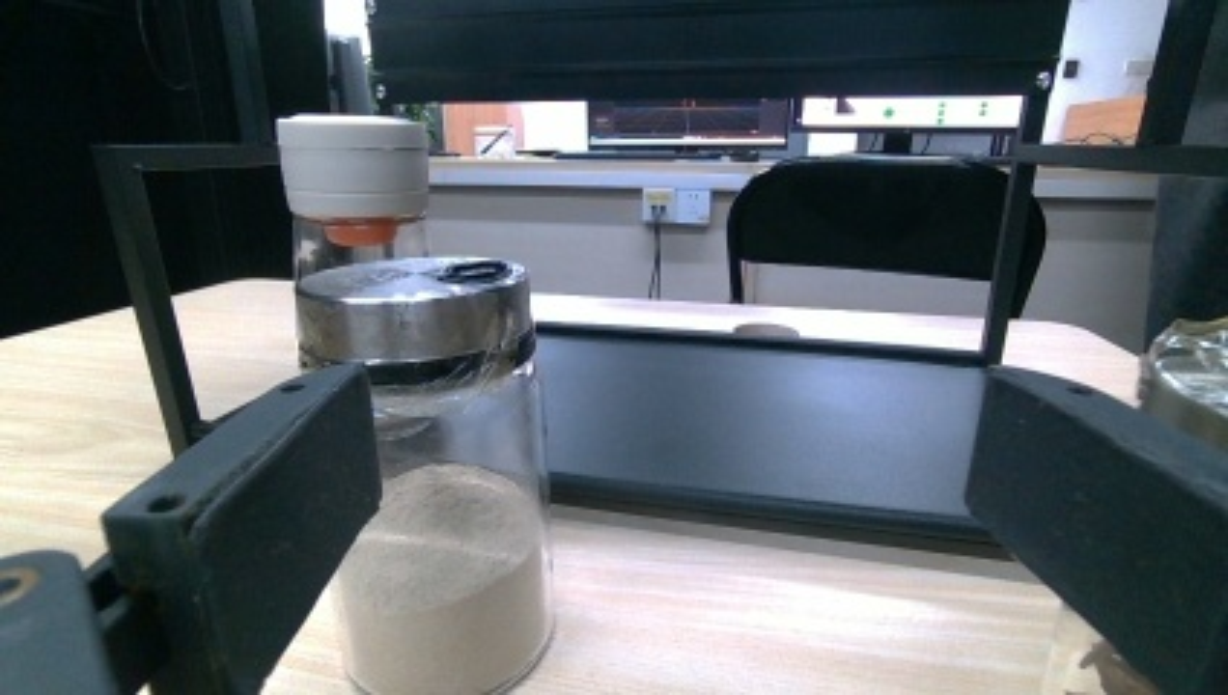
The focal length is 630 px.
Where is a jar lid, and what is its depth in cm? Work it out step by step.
Location: (421, 317)
Edges: (299, 319), (531, 319)
Apparent span = 531 - 299 = 232 px
Physical span ≈ 5.5 cm
Depth = focal length * physical span / apparent span = 630 * 5.5 / 232 = 14.9 cm
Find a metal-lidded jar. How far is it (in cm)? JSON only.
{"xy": [441, 592], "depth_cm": 16.3}
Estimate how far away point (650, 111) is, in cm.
195.8
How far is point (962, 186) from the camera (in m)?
0.895
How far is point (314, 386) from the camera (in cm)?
8.4
